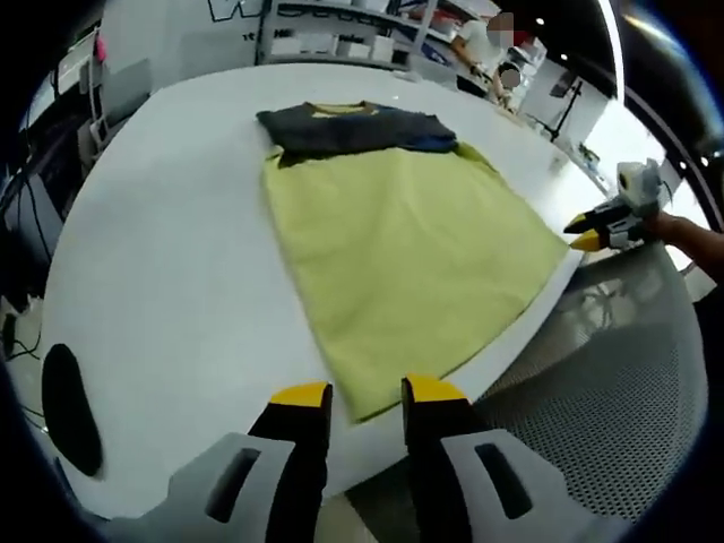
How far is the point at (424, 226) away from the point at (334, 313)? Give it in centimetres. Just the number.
11.9
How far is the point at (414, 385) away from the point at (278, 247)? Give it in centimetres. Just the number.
12.9
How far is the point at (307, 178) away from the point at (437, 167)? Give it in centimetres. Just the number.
17.8
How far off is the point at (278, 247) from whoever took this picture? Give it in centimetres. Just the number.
16.7
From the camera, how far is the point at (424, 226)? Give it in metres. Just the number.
0.212
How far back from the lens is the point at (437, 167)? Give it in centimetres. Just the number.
29.3
